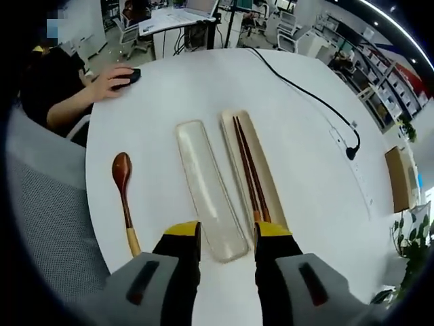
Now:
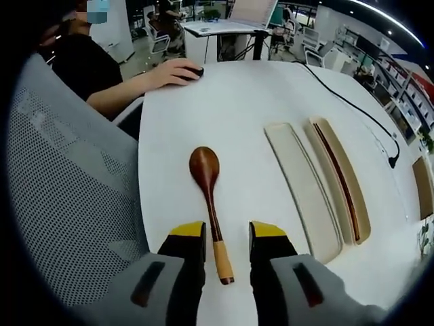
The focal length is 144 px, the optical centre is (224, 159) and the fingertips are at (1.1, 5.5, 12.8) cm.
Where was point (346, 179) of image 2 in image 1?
[260, 173]
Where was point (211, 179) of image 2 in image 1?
[123, 180]
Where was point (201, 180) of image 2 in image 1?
[117, 181]
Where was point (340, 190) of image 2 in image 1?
[246, 185]
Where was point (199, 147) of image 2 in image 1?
[119, 153]
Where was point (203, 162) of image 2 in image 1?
[118, 166]
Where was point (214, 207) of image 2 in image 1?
[127, 202]
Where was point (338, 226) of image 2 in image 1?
[240, 223]
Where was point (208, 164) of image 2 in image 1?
[122, 167]
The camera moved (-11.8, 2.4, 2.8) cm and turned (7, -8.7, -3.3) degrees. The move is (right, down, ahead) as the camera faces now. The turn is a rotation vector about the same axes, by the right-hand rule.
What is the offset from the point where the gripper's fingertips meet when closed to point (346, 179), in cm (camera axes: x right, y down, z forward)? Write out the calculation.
Match in image 1: (260, 173)
Lens distortion: too large to triangulate
Depth by eye ≈ 17.6 cm
Right of the camera ≈ 20.8 cm
Down from the camera ≈ 3.5 cm
Offset = (right, down, depth) - fingertips = (20.8, 3.5, 17.6) - (1.1, 5.5, 12.8) = (19.7, -2.0, 4.8) cm
Between the fingers? no
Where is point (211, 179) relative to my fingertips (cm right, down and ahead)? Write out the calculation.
Match in image 1: (123, 180)
Lens distortion: too large to triangulate
Depth by eye ≈ 17.8 cm
Right of the camera = (x - centre x) × depth / focal length = (211 - 224) × 17.8 / 144 = -1.6 cm
Down from the camera = (y - centre y) × depth / focal length = (179 - 159) × 17.8 / 144 = 2.5 cm
Offset = (right, down, depth) - fingertips = (-1.6, 2.5, 17.8) - (1.1, 5.5, 12.8) = (-2.7, -3.0, 5.0) cm
Between the fingers? no
